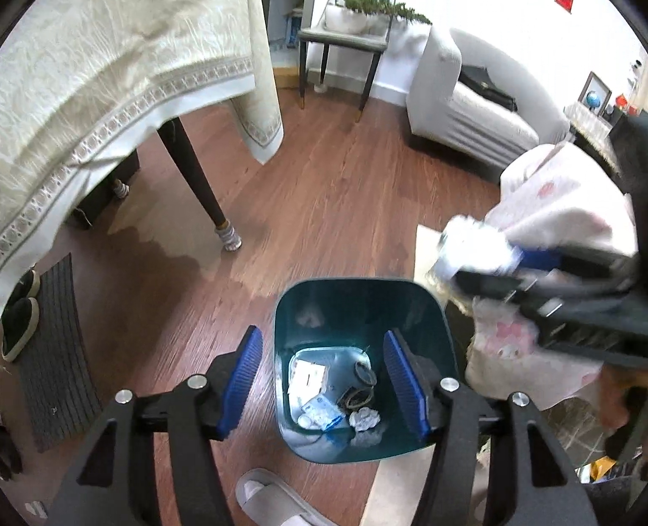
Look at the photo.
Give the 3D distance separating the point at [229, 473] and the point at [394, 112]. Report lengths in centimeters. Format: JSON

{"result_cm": 170.0}

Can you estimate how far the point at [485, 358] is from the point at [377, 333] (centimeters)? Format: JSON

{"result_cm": 24.9}

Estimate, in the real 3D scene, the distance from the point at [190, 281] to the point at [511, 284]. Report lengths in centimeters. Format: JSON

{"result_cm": 65.1}

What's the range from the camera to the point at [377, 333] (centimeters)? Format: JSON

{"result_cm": 48.8}

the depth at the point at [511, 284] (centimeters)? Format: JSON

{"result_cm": 10.7}

